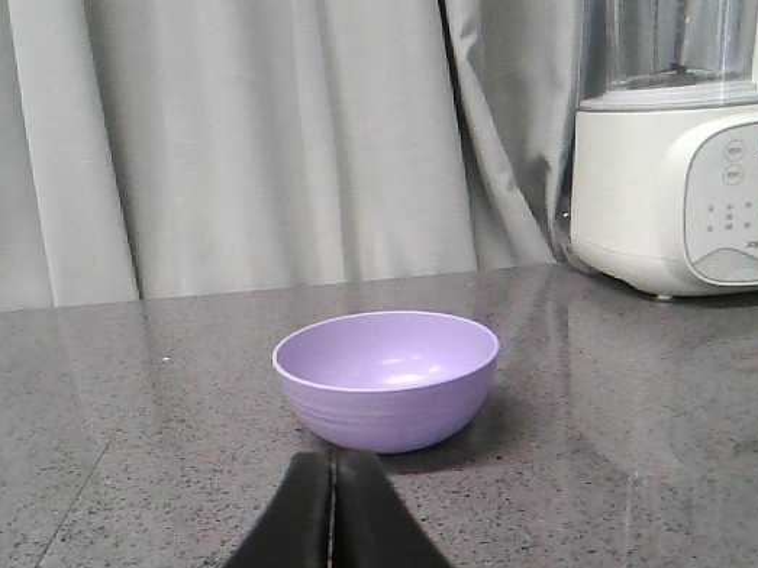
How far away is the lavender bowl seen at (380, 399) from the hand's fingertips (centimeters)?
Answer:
Approximately 24.7 centimeters.
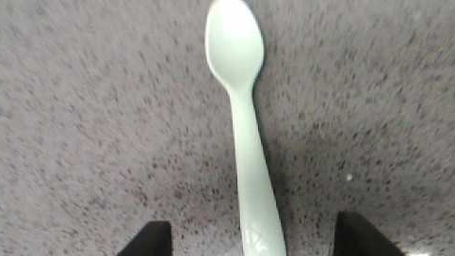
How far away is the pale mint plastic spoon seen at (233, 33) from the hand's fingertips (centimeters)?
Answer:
Approximately 16.6 centimeters.
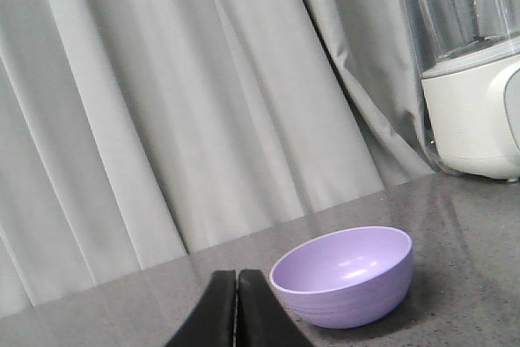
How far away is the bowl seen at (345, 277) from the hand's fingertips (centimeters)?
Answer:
Approximately 36.2 centimeters.
